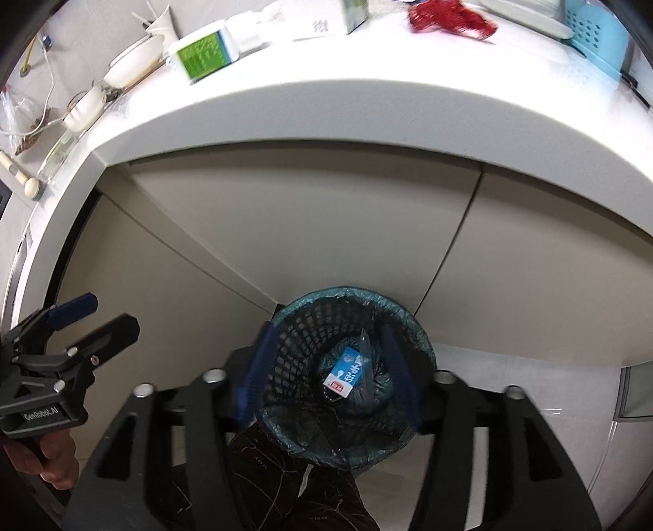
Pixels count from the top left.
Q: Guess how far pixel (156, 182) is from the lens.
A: 26.5 cm.
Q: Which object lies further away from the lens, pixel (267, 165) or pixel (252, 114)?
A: Pixel (267, 165).
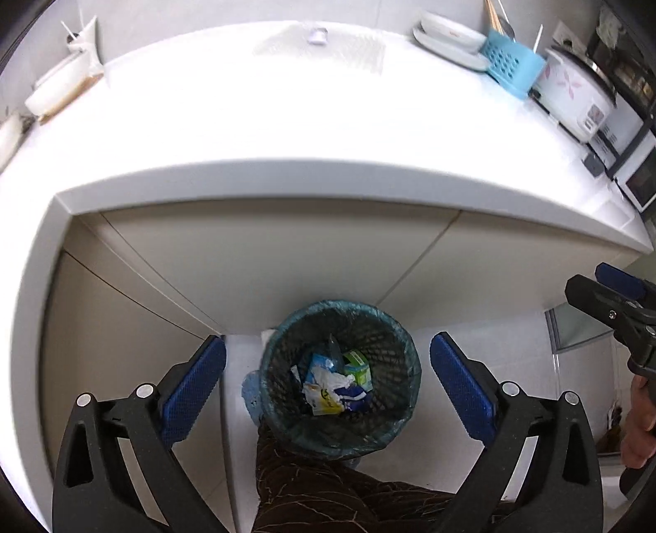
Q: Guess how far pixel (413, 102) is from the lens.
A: 21.3 cm.
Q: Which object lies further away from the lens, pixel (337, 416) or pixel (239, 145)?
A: Pixel (337, 416).
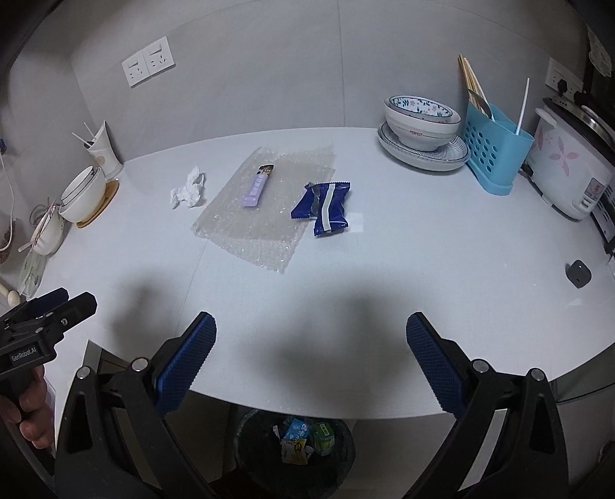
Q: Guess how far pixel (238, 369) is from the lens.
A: 22.4 cm.
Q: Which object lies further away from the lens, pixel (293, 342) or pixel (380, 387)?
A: Pixel (293, 342).
